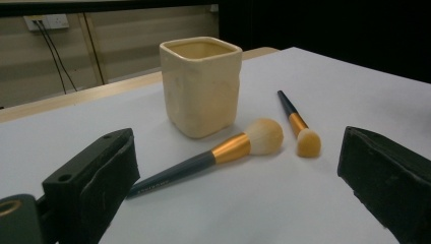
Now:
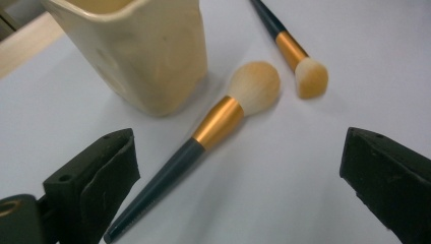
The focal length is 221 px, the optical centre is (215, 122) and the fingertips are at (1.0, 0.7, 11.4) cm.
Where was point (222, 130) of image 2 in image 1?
[232, 152]
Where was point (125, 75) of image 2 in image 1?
[184, 96]
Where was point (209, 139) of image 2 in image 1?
[221, 155]
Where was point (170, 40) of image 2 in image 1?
[216, 84]
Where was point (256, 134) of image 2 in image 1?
[257, 168]
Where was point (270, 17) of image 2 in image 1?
[288, 104]
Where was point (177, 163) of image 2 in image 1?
[193, 162]
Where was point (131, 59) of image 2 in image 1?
[192, 86]
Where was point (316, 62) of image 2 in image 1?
[313, 131]
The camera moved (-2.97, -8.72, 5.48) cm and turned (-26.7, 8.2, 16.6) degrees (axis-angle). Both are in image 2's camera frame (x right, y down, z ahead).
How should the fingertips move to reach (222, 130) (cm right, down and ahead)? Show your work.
Same point in image 1: (232, 152)
Lens distortion: small
With the camera's turn undone = (232, 152) rotated by (26.7, -8.2, -16.6) degrees = (193, 46)
Shift in y = 46 - 130 = -84 px
Pixels from centre = 46 - 122 = -76 px
Depth = (focal length * move down - pixels from centre * move ahead) / shift = (221 * (-8.72) - (-76) * 5.48) / (-84) = (-1927.12 - (-416.48)) / (-84) = -1510.64 / (-84) = 18.0 cm
Right of the camera = (x - centre x) * depth / focal length = (222 - 215) * 18.0 / 221 = 0.6 cm
Down from the camera = (y - centre y) * depth / focal length = (130 - 122) * 18.0 / 221 = 0.7 cm
Offset = (right, down, depth) - fingertips = (0.6, 0.7, 18.0) - (1.0, 0.7, 11.4) = (-0.4, 0.0, 6.6) cm
Between the fingers? no
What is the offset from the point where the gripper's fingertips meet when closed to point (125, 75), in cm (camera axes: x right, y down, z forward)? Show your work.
Same point in image 1: (184, 96)
Lens distortion: small
With the camera's turn undone = (184, 96) rotated by (26.7, -8.2, -16.6) degrees = (117, -7)
Shift in y = -7 - 75 = -82 px
Pixels from centre = -7 - 122 = -129 px
Depth = (focal length * move down - pixels from centre * move ahead) / shift = (221 * (-8.72) - (-129) * 5.48) / (-82) = (-1927.12 - (-706.92)) / (-82) = -1220.2 / (-82) = 14.9 cm
Right of the camera = (x - centre x) * depth / focal length = (125 - 215) * 14.9 / 221 = -6.1 cm
Down from the camera = (y - centre y) * depth / focal length = (75 - 122) * 14.9 / 221 = -3.2 cm
Offset = (right, down, depth) - fingertips = (-6.1, -3.2, 14.9) - (1.0, 0.7, 11.4) = (-7.1, -3.9, 3.5) cm
Between the fingers? no
